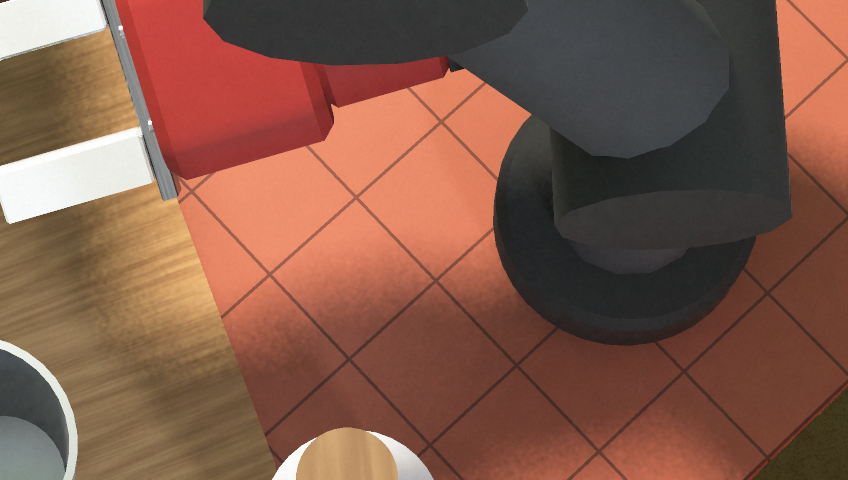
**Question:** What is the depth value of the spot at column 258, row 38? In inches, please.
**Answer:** 23.1 inches

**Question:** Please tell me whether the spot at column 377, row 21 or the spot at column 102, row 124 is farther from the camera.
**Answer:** the spot at column 102, row 124

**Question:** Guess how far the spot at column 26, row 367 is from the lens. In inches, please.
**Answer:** 33.6 inches

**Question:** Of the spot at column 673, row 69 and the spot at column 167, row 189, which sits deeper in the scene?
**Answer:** the spot at column 167, row 189

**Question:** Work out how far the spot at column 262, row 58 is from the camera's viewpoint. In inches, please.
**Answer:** 31.7 inches

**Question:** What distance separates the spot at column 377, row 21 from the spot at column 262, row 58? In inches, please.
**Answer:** 9.1 inches

